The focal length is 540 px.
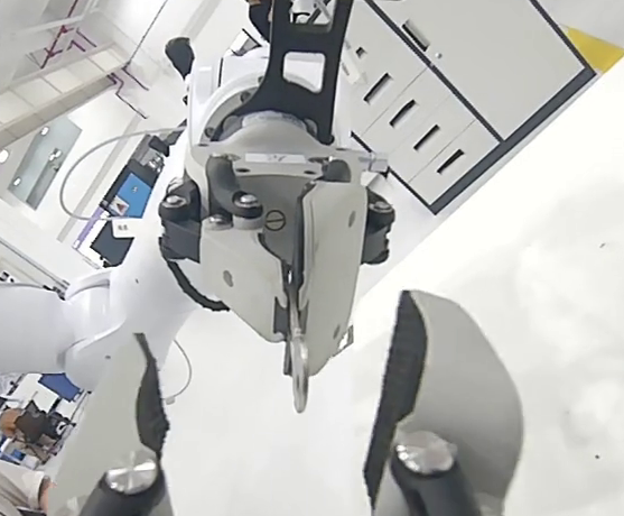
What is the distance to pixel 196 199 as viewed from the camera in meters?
0.199

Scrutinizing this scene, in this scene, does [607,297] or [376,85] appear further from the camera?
[376,85]

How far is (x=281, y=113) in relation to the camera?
266mm

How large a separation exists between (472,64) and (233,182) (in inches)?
74.04

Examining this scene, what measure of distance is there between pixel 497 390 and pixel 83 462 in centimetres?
7.2

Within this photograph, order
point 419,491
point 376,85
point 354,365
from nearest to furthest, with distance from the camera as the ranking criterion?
point 419,491, point 354,365, point 376,85

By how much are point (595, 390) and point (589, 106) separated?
0.980ft

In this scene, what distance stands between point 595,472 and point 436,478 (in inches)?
9.51

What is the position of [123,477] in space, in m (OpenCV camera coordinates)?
(-0.029, 0.034, 0.078)

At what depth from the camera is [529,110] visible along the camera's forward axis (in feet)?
6.488

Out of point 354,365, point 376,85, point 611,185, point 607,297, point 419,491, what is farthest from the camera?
point 376,85

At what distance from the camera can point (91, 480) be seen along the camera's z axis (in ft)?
0.262

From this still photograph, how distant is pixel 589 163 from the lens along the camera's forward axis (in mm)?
457

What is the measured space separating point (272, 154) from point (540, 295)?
0.252 metres

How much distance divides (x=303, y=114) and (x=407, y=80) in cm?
172.7

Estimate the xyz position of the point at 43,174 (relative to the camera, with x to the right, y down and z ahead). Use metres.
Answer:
(-2.763, -0.913, 5.472)

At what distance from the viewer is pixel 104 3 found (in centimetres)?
572.8

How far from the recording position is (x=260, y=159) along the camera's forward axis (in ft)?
0.702

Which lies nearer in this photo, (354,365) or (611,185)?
(611,185)

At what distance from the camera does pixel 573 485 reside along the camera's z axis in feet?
0.902

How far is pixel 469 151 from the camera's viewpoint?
2.030 m

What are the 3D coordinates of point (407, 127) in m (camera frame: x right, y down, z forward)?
(0.329, -0.442, 1.959)
